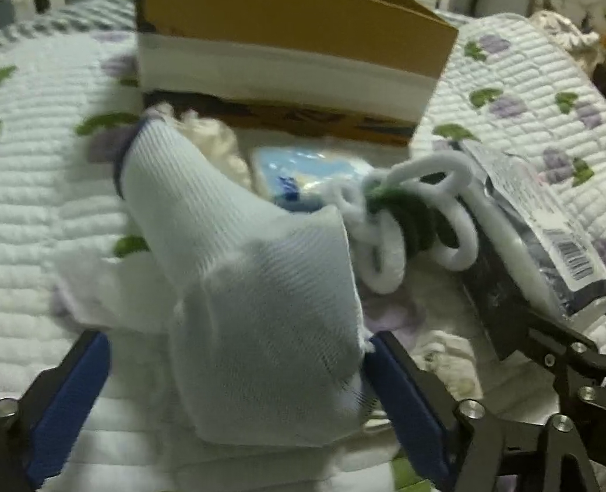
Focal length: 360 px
Locate the open cardboard box and estimate the distance from the camera (m).
Answer: 286,39, 0.193 metres
depth from camera for the spot at pixel 376,213
(Unit: m)
Answer: 0.165
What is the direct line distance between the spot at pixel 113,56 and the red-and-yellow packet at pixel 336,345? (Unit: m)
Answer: red-and-yellow packet not visible
